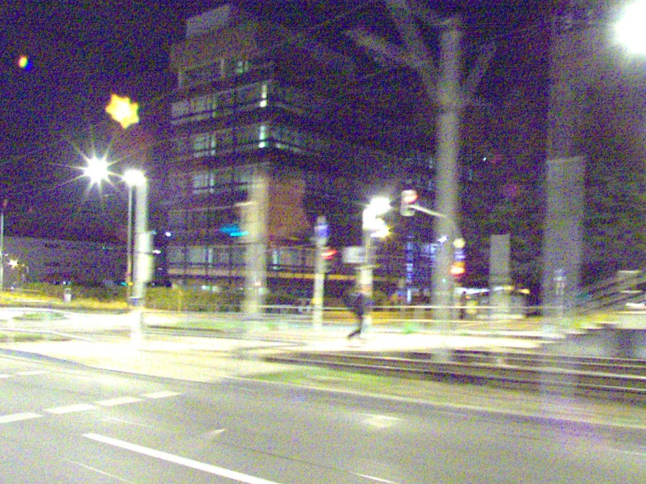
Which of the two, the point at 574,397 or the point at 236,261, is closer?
the point at 574,397

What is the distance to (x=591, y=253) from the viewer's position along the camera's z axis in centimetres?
4626

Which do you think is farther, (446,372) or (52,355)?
(52,355)

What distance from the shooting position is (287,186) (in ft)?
207

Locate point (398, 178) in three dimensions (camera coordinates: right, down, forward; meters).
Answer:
(9.15, -7.47, 79.71)

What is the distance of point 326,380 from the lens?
992 centimetres

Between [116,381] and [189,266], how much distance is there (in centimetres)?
5880

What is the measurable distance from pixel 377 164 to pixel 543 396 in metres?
67.4

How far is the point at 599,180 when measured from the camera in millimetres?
35919

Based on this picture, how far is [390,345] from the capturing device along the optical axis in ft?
58.9

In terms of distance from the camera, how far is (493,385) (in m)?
10.0

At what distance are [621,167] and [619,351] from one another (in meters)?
22.7

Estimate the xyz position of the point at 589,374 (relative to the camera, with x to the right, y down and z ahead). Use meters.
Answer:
(4.41, 2.13, 10.61)

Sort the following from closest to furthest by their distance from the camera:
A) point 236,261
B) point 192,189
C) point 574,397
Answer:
point 574,397, point 236,261, point 192,189

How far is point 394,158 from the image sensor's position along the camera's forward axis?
257 ft

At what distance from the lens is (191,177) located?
6997 centimetres

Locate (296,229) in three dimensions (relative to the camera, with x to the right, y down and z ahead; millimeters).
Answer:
(-2545, -1165, 64038)

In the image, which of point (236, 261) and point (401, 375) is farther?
point (236, 261)

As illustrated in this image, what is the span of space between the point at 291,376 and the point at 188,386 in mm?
1595

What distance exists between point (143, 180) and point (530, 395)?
1042cm

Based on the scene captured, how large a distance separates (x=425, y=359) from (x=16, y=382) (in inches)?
346

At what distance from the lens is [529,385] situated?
9.77 m

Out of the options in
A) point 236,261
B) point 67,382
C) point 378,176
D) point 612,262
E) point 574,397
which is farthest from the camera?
point 378,176
